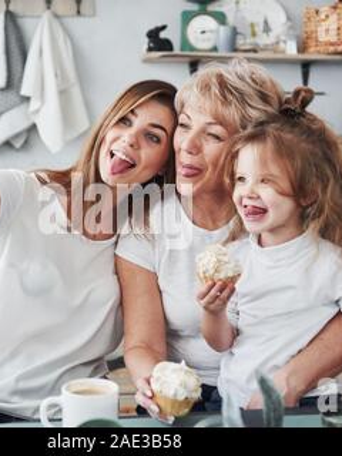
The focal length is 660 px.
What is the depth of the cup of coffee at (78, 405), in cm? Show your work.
Endpoints: (39, 408), (119, 397)
Actual size ≈ 8.7 cm
Size in pixels = √((119 - 39)² + (408 - 397)²) = 81 px
Distance from the camera = focal length · actual size / size in pixels = 660 · 8.7 / 81 = 70.9 cm
